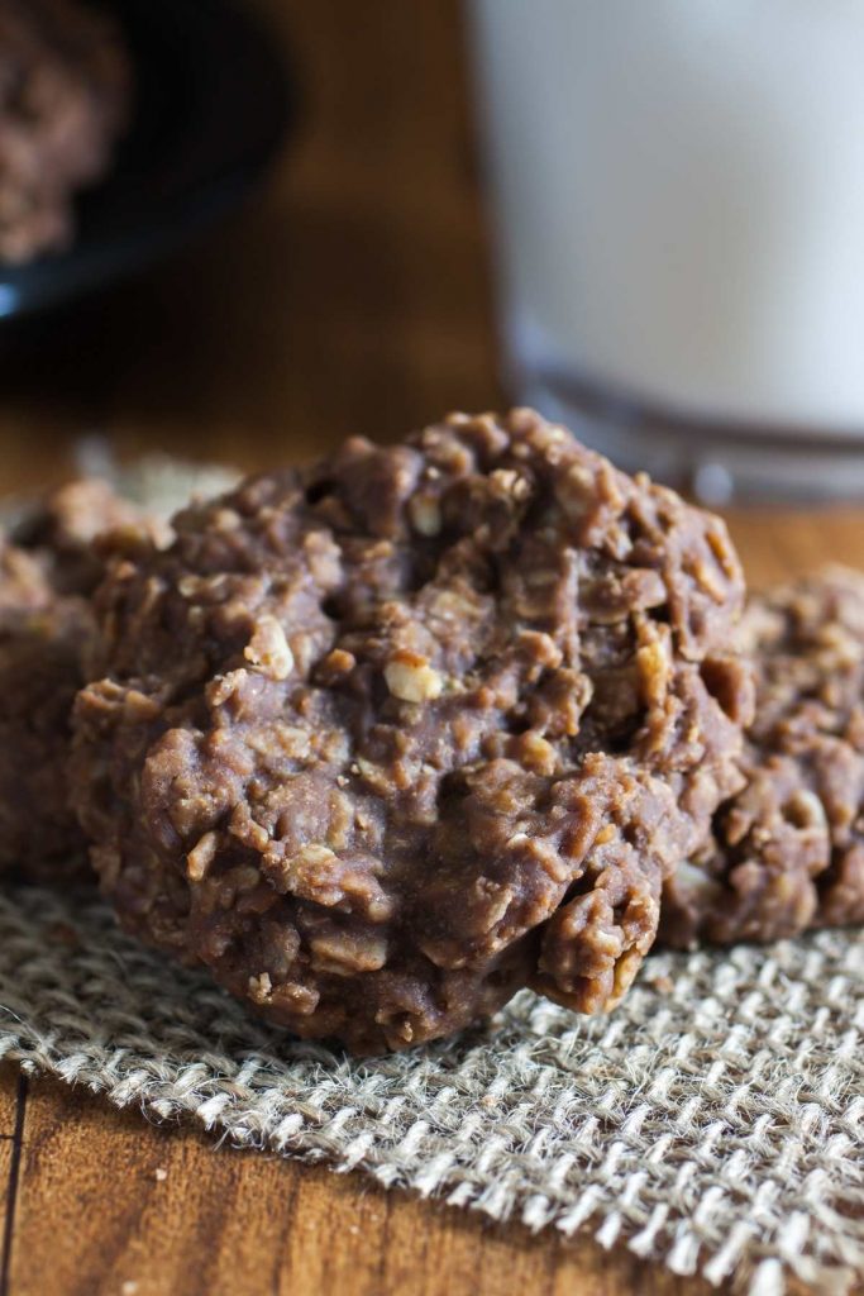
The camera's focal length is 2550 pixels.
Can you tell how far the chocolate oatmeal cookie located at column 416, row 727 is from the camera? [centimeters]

22.8 cm

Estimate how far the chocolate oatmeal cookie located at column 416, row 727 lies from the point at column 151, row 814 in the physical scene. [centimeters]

2.5 cm

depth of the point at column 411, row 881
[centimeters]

22.1 cm

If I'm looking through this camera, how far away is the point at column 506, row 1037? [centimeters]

23.4 cm

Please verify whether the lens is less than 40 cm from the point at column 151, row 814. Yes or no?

yes

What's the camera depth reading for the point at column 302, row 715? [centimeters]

22.9 cm

